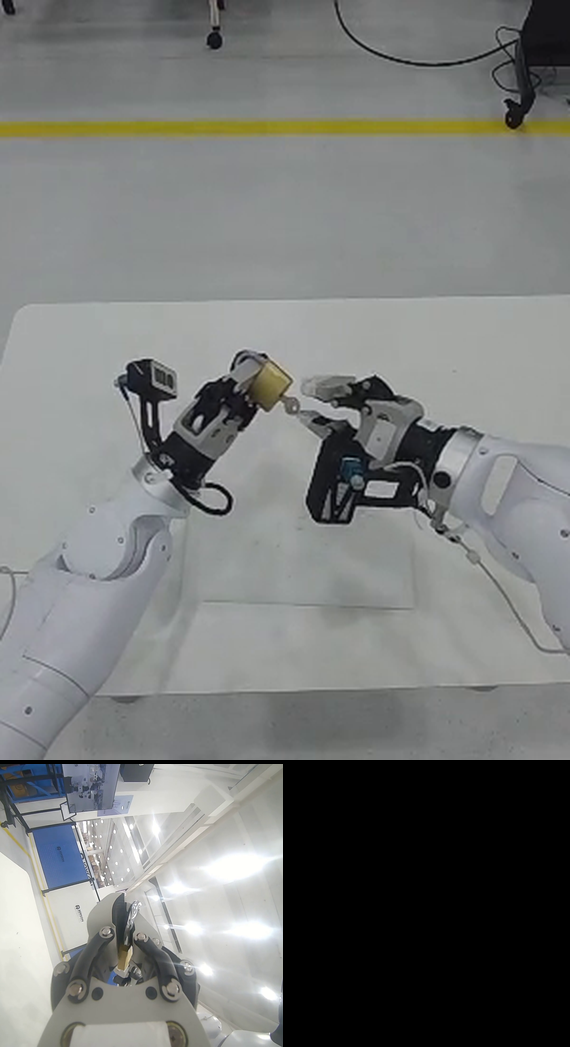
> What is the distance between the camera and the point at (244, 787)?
Looks like 3.90 m.
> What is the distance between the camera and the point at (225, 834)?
Looks like 5.57 m.
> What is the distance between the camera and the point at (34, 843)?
Looks like 2.61 m.
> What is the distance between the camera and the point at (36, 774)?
Looks like 1.50 m.
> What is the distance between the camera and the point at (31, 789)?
Looks like 1.85 m.
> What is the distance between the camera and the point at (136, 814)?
Looks like 3.81 m.
